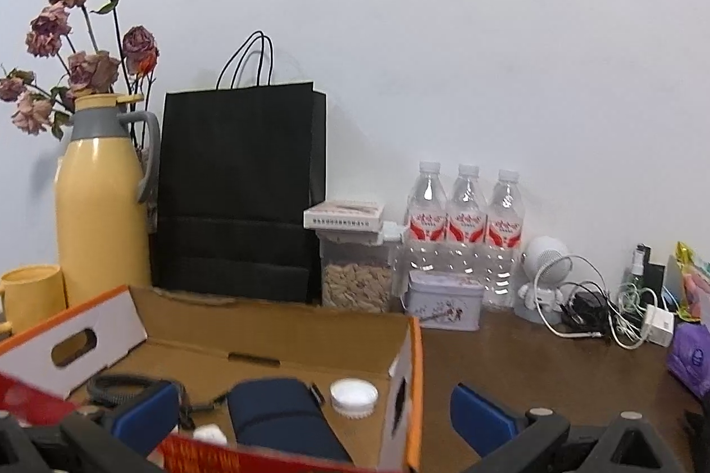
Query: If the picture were mirrored top-to-bottom, would the seed jar then sit nearer the bottom edge than the dark blue pouch?
Result: yes
Query: With depth measured from the camera, does `depth(the seed jar) > depth(the white lid)` hold?
Result: yes
